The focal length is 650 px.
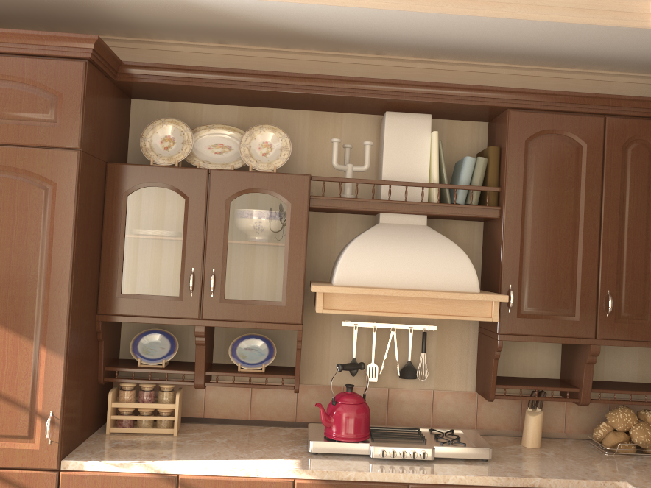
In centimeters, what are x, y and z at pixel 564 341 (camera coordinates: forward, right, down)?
(264, 97, 40)

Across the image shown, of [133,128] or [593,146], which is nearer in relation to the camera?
[593,146]

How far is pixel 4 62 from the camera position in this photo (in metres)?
2.29

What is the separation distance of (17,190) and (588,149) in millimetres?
2192

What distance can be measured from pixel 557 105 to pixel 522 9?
0.46m

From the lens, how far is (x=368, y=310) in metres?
2.50

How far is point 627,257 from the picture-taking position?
8.73 feet

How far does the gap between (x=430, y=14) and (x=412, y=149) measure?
1.90 ft

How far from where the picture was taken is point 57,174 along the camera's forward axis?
229 centimetres

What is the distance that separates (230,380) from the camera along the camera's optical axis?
2.89 meters

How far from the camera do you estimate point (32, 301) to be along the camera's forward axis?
2.28 m

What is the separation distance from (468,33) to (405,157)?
55 centimetres

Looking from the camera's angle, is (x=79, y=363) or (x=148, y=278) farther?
(x=148, y=278)

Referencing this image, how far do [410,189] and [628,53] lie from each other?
1.06m

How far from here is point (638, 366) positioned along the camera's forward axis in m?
2.96

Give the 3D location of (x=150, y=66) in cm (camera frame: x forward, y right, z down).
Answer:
(257, -69, -70)

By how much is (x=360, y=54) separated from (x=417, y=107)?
1.26 ft

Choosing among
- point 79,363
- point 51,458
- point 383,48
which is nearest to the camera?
point 51,458

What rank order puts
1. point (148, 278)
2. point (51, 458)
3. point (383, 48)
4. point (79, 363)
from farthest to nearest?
point (383, 48)
point (148, 278)
point (79, 363)
point (51, 458)

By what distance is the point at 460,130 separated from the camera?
2.95 m

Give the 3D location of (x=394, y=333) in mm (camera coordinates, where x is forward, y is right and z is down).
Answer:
(2885, 305, 397)

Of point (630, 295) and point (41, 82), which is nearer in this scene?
point (41, 82)

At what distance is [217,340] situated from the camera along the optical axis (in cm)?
289
